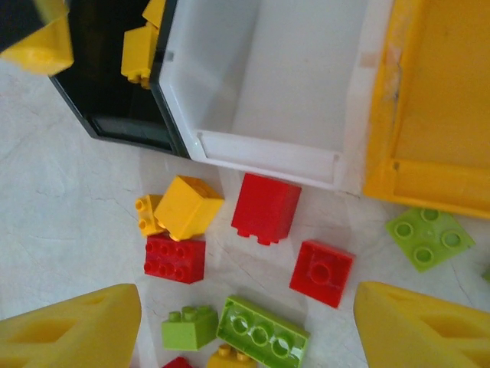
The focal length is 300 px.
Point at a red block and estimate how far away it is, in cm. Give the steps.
Position in the image: (266, 208)
Endpoints: (257, 241), (273, 179)
Span in pixels = √((273 − 257)² + (241 − 179)²) = 64 px
Real span ≈ 4.3 cm
Distance from the camera = focal length × real span ÷ span in pixels = 300 × 4.3 ÷ 64 = 20.2 cm
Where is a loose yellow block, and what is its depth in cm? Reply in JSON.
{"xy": [187, 208], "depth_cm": 22.2}
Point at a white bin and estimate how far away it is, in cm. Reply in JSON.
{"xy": [291, 77], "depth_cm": 22.5}
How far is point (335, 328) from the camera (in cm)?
19.8
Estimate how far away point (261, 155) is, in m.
0.19
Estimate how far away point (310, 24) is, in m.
0.22
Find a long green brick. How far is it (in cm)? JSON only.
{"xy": [262, 333], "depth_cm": 21.3}
